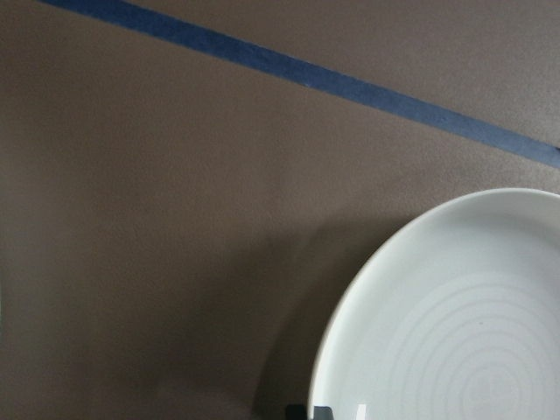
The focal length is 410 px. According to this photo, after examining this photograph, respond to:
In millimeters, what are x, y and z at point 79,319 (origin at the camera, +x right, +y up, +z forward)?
(-74, -38, 151)

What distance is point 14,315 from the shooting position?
0.480ft

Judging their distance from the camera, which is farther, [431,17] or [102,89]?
[431,17]

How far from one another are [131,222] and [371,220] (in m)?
0.098

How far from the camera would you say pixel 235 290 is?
164mm

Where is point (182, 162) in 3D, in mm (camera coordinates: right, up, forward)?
(-38, 21, 159)

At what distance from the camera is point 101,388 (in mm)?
152

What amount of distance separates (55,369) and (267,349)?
0.078m

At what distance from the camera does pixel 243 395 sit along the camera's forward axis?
0.539ft

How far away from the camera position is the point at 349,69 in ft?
0.584

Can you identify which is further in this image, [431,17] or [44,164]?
[431,17]

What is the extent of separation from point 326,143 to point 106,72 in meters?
0.090

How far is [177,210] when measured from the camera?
15.8 centimetres

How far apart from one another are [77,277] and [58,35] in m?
0.090

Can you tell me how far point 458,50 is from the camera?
191 millimetres

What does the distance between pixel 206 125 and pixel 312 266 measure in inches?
2.81

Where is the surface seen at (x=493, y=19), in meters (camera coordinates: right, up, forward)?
(0.102, 0.094, 0.196)

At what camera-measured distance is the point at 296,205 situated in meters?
0.170

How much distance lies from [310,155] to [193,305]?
77mm

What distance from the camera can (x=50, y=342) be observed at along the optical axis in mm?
149
